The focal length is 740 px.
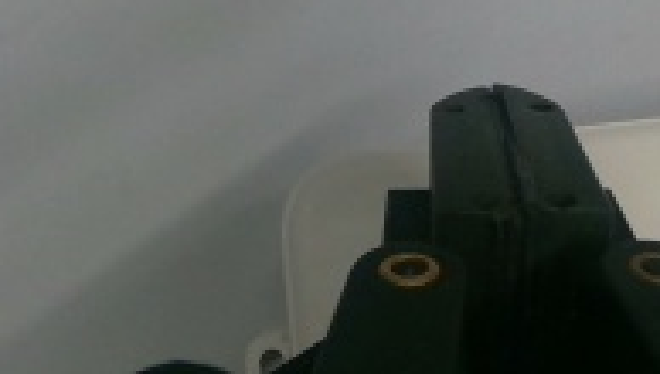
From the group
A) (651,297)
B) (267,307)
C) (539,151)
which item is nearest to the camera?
(651,297)

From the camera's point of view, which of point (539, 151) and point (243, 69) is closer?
point (539, 151)

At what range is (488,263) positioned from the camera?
78mm

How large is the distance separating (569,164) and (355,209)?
0.139ft

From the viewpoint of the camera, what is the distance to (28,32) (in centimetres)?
16.1

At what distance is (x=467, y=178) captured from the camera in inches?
3.25

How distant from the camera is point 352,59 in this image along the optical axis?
158 mm

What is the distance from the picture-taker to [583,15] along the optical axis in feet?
0.52

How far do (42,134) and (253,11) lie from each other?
0.05 metres

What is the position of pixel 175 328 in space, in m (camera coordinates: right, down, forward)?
(-0.028, 0.026, 0.147)

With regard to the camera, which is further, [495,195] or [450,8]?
[450,8]

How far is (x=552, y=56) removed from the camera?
0.16 m

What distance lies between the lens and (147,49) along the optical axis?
0.16 meters

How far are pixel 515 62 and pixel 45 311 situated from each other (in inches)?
4.16

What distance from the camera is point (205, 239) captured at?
151 mm

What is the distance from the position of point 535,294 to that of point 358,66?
8.9cm

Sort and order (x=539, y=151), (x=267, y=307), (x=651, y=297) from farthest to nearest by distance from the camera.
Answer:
(x=267, y=307), (x=539, y=151), (x=651, y=297)

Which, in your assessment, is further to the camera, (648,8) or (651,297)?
(648,8)

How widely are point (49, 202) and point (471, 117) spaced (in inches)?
3.71

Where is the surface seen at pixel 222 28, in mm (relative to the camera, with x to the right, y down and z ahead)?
(-23, -34, 160)

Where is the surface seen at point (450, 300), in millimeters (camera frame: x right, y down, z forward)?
(11, 10, 68)

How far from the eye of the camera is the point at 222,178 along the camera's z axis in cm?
15.3

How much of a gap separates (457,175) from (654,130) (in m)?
0.06
